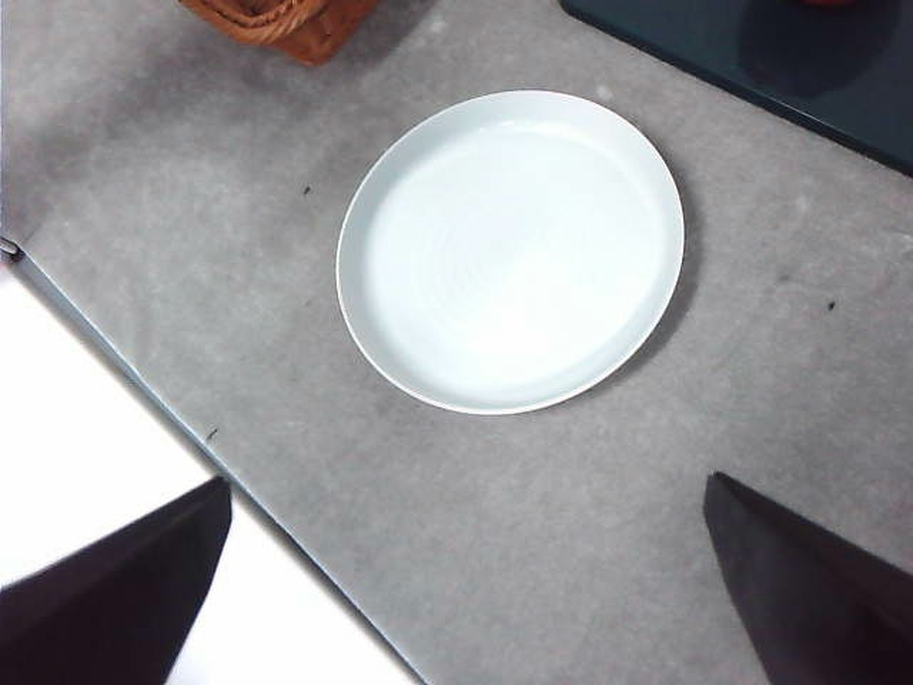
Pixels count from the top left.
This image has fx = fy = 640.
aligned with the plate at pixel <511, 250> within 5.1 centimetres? yes
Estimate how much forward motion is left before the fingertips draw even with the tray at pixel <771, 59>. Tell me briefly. Around 27.3 centimetres to go.
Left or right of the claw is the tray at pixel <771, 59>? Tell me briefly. right
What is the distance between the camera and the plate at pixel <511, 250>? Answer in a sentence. It's roughly 35.2 centimetres from the lens.
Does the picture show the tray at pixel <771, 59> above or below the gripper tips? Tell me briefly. In the picture, the tray at pixel <771, 59> is above the gripper tips.
